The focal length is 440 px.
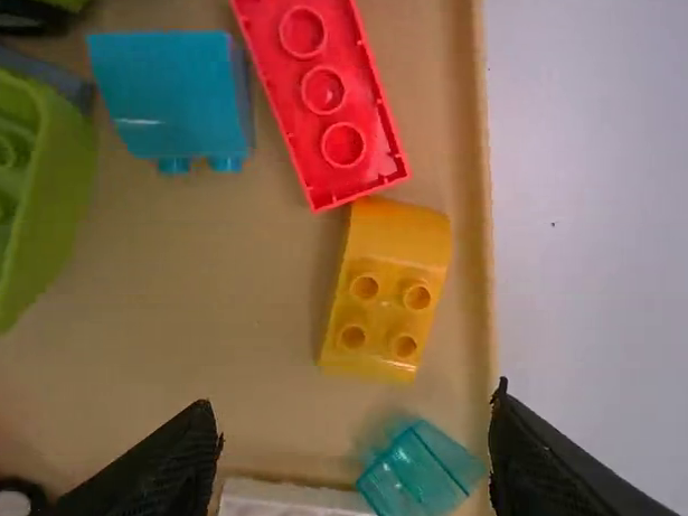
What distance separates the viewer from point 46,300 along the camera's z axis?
5.93 inches

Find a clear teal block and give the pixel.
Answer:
[418, 476]

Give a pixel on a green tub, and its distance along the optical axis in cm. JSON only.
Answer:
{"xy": [46, 214], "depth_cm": 10.9}

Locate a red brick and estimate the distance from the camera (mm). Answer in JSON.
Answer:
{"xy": [319, 91], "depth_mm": 123}

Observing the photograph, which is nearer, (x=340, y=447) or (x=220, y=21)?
(x=220, y=21)

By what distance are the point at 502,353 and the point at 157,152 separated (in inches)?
5.37

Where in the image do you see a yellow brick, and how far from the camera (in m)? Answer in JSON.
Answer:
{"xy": [383, 292], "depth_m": 0.132}

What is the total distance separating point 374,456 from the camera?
16.9 cm

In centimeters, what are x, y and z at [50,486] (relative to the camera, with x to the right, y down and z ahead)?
(-11.6, 9.0, 17.2)

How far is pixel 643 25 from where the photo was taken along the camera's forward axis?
0.442 ft

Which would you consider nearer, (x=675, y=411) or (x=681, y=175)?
(x=681, y=175)

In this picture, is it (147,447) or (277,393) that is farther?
(277,393)

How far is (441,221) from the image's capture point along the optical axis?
135 mm

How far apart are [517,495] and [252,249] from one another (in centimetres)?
10.3

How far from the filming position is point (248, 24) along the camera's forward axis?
118mm

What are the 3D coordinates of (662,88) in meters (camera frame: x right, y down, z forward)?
(0.104, -0.055, 0.140)

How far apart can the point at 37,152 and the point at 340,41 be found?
0.079 metres

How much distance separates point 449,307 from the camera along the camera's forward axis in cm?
15.4

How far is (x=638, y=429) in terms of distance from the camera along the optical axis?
0.576ft

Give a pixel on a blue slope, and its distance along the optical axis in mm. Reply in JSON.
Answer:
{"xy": [169, 91], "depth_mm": 106}

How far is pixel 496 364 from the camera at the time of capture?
0.535 feet
